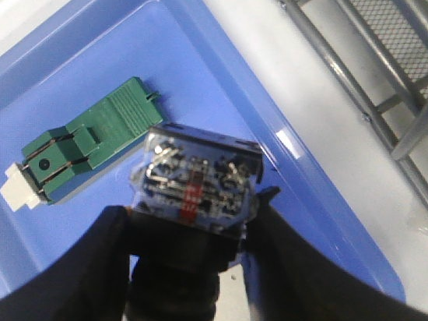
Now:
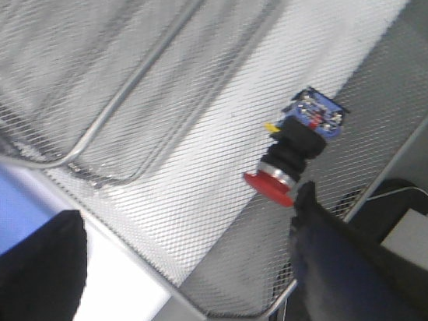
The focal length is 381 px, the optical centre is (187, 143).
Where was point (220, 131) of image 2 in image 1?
out of view
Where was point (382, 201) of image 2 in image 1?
out of view
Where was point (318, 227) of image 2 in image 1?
on the gripper
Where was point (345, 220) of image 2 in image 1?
out of view
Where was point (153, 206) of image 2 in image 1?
out of view
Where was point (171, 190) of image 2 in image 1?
out of view
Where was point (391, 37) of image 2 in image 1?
out of view
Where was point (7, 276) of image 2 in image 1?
on the gripper
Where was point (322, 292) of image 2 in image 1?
on the gripper
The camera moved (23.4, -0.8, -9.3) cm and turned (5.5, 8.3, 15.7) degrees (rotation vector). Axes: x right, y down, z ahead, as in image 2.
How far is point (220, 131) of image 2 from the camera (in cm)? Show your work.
Match in image 1: out of view, so can't triangulate
Depth by eye ≈ 37.9 cm
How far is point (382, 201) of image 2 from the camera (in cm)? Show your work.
Match in image 1: out of view, so can't triangulate
Depth by eye ≈ 107.8 cm
